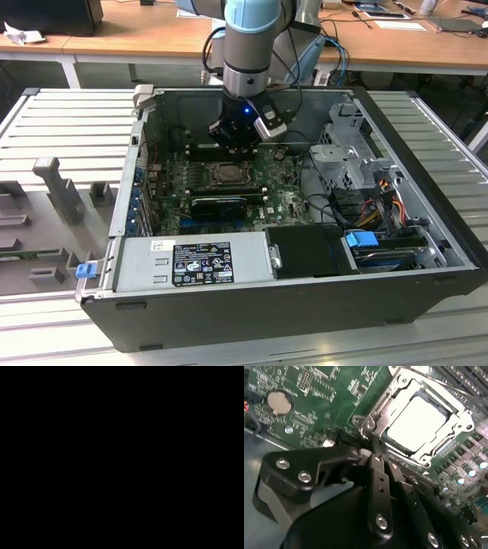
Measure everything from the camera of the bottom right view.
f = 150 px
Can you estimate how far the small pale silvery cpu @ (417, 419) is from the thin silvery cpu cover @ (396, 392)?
3.0 centimeters.
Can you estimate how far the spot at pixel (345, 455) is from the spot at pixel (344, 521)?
4.8 centimeters.
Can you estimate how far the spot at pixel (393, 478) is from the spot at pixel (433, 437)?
6.9 centimeters.
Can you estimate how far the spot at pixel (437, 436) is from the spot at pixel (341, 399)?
9.7 centimeters.
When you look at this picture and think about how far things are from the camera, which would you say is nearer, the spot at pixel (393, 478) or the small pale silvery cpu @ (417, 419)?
The spot at pixel (393, 478).
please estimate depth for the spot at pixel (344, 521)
6.3 centimeters.
